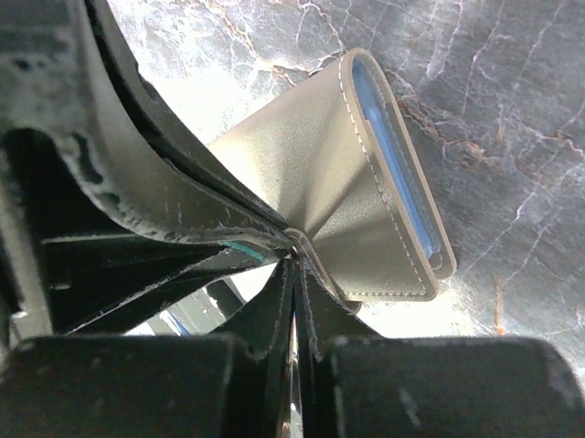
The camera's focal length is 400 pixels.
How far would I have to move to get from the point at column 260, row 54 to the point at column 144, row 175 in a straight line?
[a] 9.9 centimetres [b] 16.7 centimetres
a

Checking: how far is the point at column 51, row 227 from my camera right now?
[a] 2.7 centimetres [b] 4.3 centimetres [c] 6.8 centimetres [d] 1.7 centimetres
c

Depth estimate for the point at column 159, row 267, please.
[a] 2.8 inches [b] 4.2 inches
b

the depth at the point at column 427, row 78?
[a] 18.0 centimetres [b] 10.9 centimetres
b

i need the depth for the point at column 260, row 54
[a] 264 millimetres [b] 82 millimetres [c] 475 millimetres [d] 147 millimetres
d

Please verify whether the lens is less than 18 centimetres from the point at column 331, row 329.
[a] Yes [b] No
a

